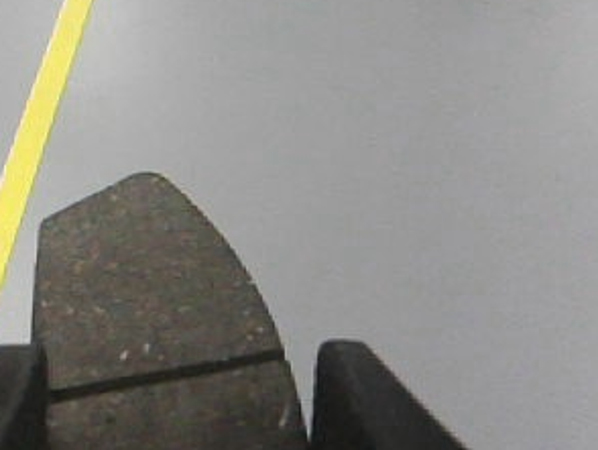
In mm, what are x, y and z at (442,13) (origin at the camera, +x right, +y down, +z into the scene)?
(251, -374, 1796)

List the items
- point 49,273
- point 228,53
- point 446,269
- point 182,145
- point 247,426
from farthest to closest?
1. point 228,53
2. point 182,145
3. point 446,269
4. point 49,273
5. point 247,426

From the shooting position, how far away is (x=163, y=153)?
1.567 meters

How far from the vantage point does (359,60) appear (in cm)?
171.5

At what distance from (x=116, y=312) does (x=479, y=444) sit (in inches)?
45.19

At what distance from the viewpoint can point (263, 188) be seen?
1.518 metres

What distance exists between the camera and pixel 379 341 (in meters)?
1.340

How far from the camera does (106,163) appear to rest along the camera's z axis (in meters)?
1.555

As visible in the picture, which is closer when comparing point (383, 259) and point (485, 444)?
point (485, 444)

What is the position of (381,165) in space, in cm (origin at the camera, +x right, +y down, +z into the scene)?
(12.4, -9.0, 154.9)

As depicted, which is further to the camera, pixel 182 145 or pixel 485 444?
pixel 182 145

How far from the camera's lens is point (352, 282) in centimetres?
140.2

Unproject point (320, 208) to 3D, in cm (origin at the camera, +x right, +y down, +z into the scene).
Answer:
(3.1, -2.4, 149.1)

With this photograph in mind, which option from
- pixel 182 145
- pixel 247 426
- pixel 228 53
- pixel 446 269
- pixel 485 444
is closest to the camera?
pixel 247 426

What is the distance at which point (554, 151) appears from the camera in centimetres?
156.8

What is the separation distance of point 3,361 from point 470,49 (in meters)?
1.670

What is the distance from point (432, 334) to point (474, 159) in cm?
33.2

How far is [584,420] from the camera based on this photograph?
127.1 centimetres

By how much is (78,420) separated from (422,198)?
4.582ft

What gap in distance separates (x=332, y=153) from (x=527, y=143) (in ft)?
0.962

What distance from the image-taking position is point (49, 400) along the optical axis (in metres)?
0.124

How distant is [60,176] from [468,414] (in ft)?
2.302
